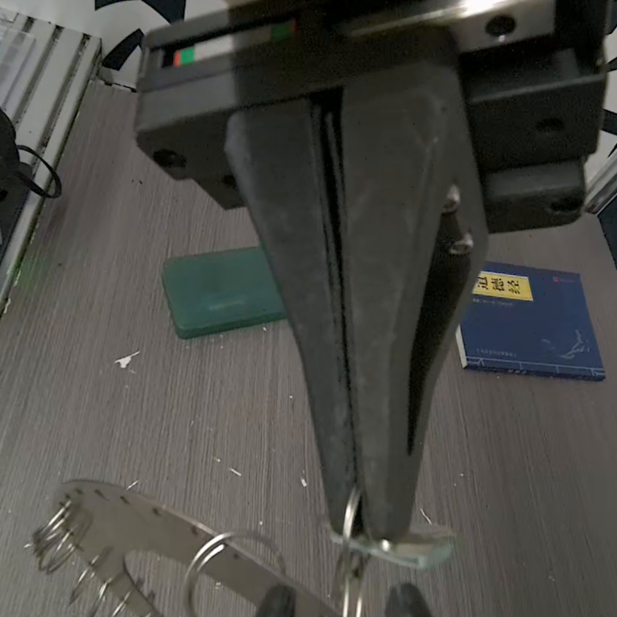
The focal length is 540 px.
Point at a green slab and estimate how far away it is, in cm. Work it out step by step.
Pixel: (222, 293)
Endpoints: (214, 252), (230, 329)
Apparent span = √((230 − 214)² + (329 − 252)²) = 79 px
Real span ≈ 7.4 cm
Distance from the camera = focal length × real span / apparent span = 540 × 7.4 / 79 = 50.6 cm
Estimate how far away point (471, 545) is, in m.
0.48
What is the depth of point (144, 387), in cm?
45.3
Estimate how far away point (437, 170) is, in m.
0.10
